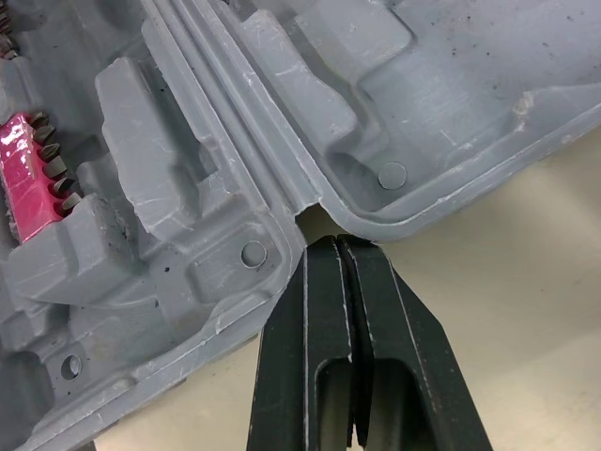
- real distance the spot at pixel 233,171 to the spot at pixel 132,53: 74 millimeters
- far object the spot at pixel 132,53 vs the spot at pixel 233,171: The spot at pixel 132,53
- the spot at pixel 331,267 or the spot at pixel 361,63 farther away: The spot at pixel 361,63
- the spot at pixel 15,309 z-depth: 122 millimeters
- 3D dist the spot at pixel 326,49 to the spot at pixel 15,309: 134 millimeters
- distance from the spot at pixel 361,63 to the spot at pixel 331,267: 68 millimeters
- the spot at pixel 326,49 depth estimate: 115 millimeters
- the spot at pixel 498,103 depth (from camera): 100 millimeters
